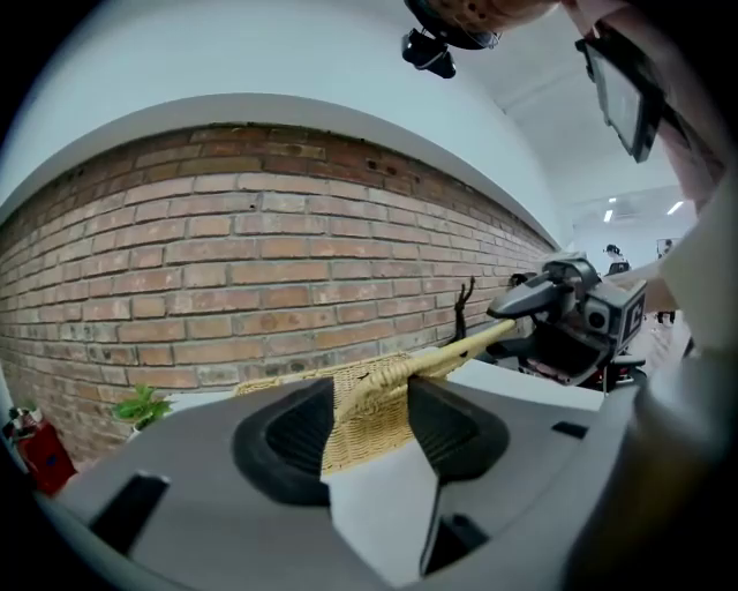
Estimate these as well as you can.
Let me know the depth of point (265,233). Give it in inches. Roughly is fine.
About 14 inches.
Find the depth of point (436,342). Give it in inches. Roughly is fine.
About 24 inches.
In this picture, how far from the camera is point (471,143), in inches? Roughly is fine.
About 21 inches.
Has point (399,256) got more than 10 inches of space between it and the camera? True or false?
True.
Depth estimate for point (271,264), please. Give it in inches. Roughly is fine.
About 15 inches.
